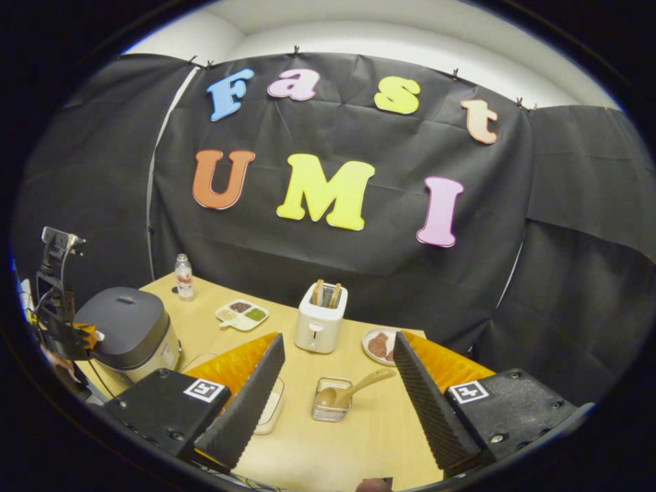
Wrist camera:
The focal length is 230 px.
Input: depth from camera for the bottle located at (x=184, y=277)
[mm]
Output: 678
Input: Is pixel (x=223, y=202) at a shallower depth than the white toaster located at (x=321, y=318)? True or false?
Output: False
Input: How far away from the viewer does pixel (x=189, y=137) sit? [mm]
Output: 825
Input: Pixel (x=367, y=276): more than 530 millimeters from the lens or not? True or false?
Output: True
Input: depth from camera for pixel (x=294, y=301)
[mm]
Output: 960
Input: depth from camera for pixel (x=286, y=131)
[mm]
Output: 853
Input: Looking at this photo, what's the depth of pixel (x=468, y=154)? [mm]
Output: 752
